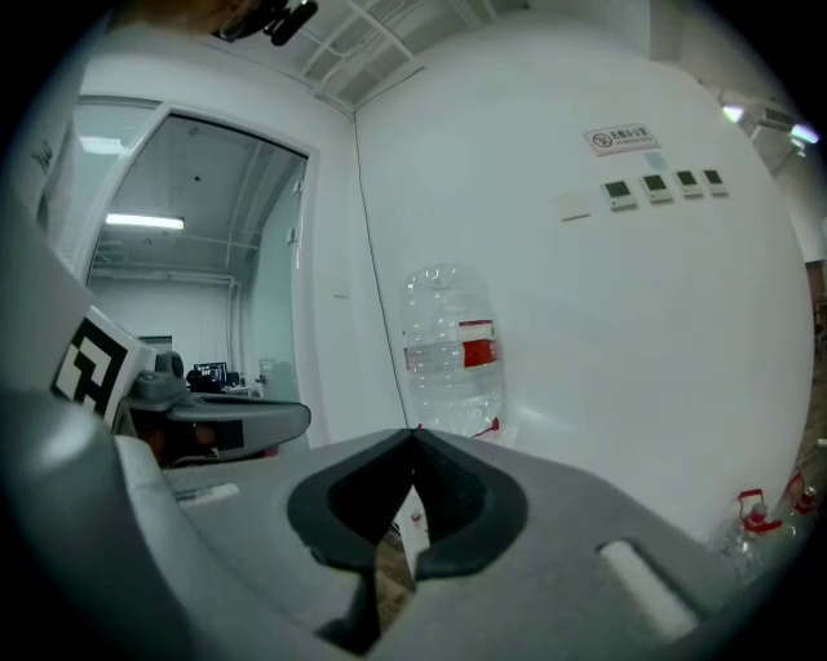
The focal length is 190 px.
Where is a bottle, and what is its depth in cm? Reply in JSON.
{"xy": [452, 351], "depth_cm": 42.5}
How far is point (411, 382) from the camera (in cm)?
50.5
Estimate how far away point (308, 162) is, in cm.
88.2
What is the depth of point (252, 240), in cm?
260.2
